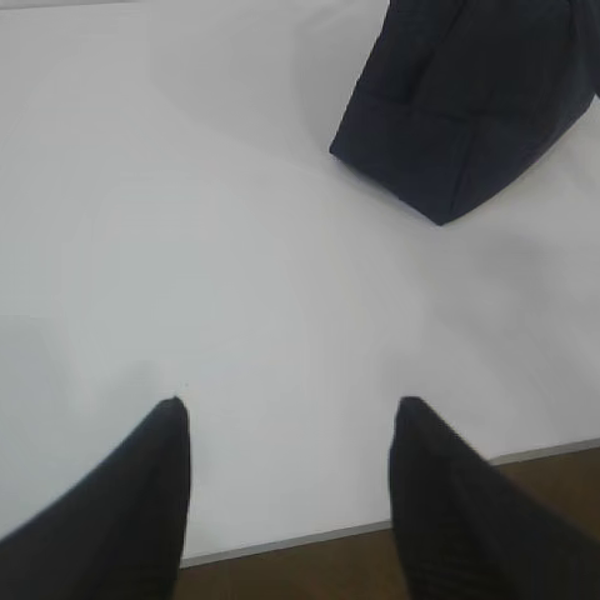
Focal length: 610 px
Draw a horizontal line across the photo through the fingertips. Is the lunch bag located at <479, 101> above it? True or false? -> true
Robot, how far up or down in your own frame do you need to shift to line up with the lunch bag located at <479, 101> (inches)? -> 1.3 in up
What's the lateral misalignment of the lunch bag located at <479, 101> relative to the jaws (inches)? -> 5.5 in to the right
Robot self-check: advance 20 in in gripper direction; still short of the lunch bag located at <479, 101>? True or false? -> false
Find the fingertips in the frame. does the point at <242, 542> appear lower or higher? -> lower
